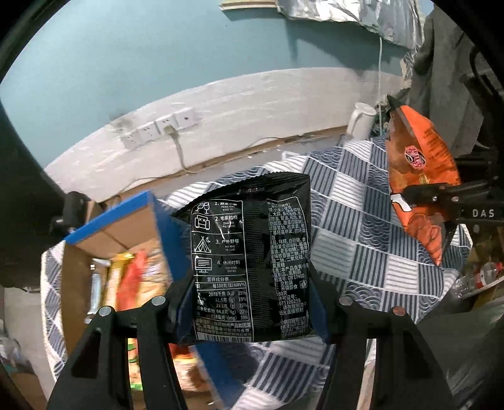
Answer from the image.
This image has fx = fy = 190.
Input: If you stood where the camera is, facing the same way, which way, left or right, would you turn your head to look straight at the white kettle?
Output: right
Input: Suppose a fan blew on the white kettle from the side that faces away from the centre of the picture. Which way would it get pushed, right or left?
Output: left
